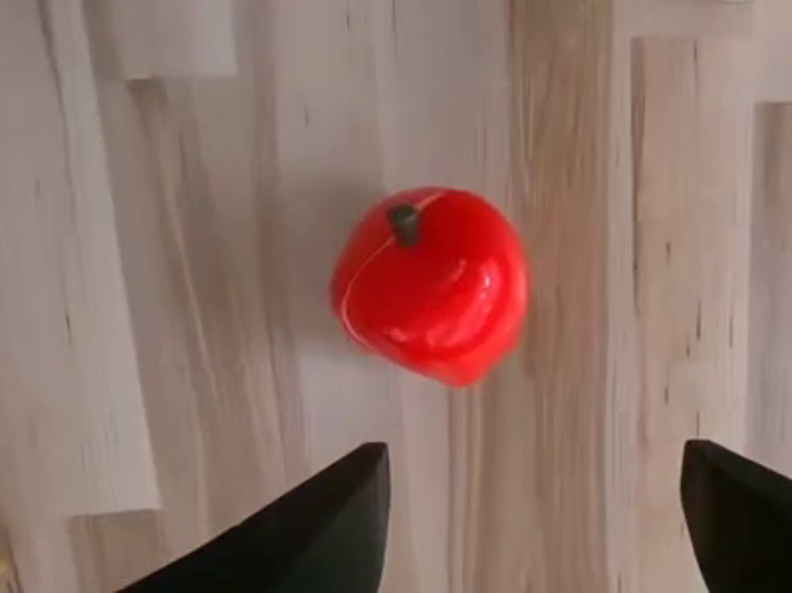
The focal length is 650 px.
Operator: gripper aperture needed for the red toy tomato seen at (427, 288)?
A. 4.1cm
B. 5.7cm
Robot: B. 5.7cm
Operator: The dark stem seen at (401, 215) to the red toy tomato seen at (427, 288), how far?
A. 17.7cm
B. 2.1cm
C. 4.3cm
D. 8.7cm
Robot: B. 2.1cm
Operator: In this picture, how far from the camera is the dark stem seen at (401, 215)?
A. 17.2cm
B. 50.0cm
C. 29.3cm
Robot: A. 17.2cm
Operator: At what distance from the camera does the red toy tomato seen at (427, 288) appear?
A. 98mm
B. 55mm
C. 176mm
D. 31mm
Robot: C. 176mm
